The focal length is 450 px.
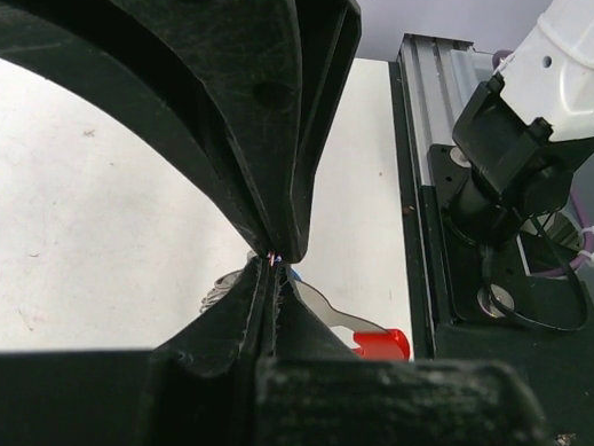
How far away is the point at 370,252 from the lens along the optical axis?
15.71 inches

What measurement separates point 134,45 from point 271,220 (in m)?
0.062

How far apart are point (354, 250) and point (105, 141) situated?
10.55 inches

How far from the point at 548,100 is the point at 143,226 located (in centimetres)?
32.1

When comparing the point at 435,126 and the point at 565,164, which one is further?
the point at 435,126

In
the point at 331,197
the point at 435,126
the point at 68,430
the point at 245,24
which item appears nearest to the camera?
the point at 68,430

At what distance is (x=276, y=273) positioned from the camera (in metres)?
0.129

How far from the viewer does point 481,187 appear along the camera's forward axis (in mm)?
367

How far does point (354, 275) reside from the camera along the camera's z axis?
1.260 ft

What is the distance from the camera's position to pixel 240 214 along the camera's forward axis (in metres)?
0.128

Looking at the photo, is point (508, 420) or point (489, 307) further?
point (489, 307)

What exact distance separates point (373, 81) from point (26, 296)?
0.427m

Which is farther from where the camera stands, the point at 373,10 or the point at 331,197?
the point at 373,10

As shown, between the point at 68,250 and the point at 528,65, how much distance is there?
0.369 metres

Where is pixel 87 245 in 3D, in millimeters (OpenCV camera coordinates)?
(-177, 19, 375)

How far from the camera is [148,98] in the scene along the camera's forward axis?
86mm

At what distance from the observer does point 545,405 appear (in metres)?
0.336

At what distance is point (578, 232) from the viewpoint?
17.18 inches

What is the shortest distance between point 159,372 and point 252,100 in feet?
0.199

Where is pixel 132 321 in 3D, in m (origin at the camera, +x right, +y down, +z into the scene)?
(-0.126, 0.075, 0.341)

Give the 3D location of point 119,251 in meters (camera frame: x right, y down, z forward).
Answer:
(-0.149, 0.024, 0.375)

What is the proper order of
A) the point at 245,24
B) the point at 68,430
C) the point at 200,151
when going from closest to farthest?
the point at 68,430 → the point at 245,24 → the point at 200,151

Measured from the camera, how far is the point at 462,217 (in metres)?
0.394
